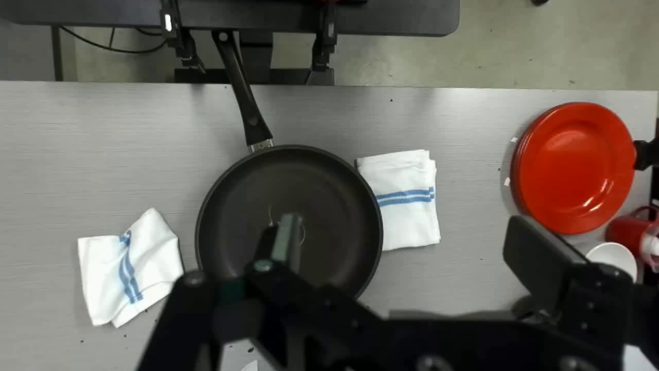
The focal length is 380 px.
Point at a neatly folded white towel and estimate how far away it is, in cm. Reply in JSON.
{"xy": [404, 216], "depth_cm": 69.4}
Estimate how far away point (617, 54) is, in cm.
166.9
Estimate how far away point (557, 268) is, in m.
0.127
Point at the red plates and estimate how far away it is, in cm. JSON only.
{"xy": [576, 164], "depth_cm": 74.2}
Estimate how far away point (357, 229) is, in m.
0.670
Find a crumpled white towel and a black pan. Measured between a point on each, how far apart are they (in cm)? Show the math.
Crumpled white towel: at (149, 257), depth ~ 62.7 cm
Black pan: at (296, 191), depth ~ 66.7 cm
Offset in the image plane ~ 26.4 cm
Depth offset = 66.7 - 62.7 = 4.0 cm
Straight-line distance = sqrt(offset in the image plane**2 + depth offset**2) = sqrt(26.4**2 + 4.0**2) = 26.7 cm
